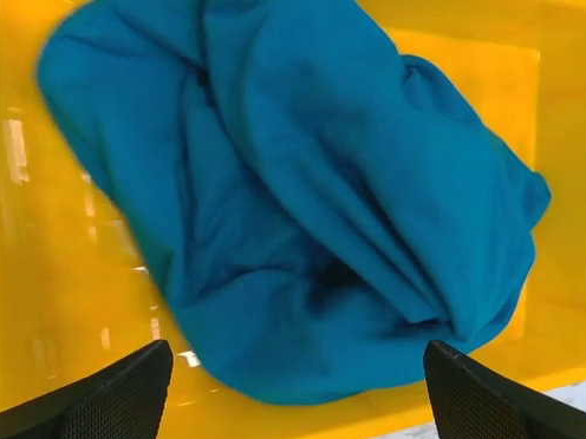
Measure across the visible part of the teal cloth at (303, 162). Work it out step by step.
Actual size: about 17.5 cm
Edges: (145, 258), (445, 77)
Size in pixels = sqrt((445 - 145)^2 + (258 - 77)^2) = 350 px
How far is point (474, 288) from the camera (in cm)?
21.1
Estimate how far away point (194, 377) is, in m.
0.27
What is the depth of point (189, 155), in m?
0.23
